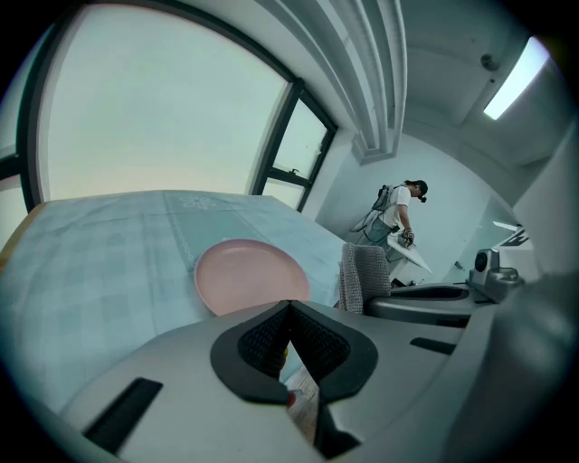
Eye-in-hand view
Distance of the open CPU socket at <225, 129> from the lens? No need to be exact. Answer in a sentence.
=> This image doesn't seem to have an open CPU socket in it.
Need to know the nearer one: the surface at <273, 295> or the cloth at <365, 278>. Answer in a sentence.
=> The nearer one is the cloth at <365, 278>.
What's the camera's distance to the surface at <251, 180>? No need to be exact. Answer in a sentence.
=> It's 49 inches away.
